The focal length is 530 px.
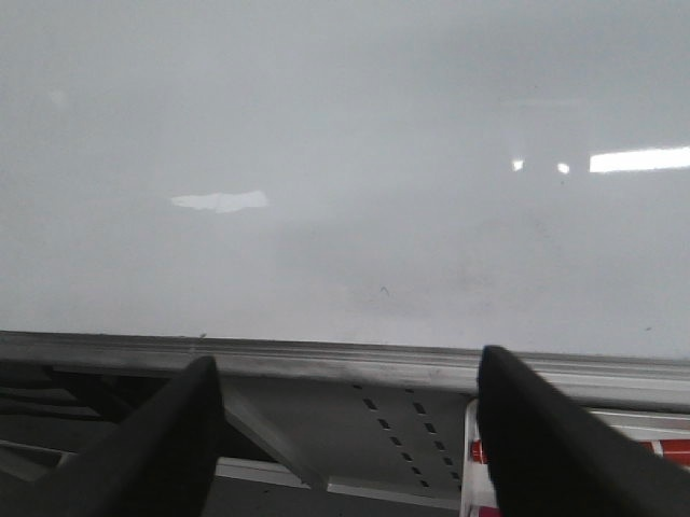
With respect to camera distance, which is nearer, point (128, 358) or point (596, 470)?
point (596, 470)

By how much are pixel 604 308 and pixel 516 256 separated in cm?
3.7

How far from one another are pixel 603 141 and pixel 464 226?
0.059m

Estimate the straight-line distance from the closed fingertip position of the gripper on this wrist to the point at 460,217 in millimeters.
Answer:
117

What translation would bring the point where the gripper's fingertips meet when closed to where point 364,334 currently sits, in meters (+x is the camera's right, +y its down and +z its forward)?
(0.007, 0.009, 0.128)

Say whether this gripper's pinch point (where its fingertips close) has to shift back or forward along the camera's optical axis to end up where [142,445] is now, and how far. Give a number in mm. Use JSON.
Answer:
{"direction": "back", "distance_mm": 39}

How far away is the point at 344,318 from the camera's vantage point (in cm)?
24.7

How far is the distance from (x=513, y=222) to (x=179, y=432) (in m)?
0.158

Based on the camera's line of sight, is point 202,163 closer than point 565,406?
No

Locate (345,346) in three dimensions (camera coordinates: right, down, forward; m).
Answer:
(-0.002, 0.047, 0.251)

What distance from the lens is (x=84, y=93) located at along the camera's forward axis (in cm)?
27.2

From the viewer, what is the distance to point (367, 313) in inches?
9.54

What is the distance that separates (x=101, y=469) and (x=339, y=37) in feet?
0.623

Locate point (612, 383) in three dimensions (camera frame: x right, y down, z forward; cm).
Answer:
(10.3, 5.3, 20.8)

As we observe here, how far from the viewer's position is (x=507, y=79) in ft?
0.654

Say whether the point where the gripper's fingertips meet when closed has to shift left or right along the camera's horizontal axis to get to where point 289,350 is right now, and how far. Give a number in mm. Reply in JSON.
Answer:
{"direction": "left", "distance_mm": 30}

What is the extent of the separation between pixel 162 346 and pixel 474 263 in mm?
176

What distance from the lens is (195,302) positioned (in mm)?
276

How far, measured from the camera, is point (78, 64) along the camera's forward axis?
27.0 cm

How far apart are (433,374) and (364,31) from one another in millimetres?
148

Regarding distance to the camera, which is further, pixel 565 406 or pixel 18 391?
pixel 18 391

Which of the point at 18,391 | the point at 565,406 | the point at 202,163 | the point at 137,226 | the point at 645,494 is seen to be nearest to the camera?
the point at 645,494

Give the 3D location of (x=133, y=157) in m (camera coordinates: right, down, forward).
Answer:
(-0.110, -0.046, 0.270)

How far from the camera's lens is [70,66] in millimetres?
272

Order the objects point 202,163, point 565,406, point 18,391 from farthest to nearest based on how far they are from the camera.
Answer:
point 18,391
point 202,163
point 565,406

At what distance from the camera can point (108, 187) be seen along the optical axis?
280 millimetres

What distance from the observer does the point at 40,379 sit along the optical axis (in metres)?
0.509
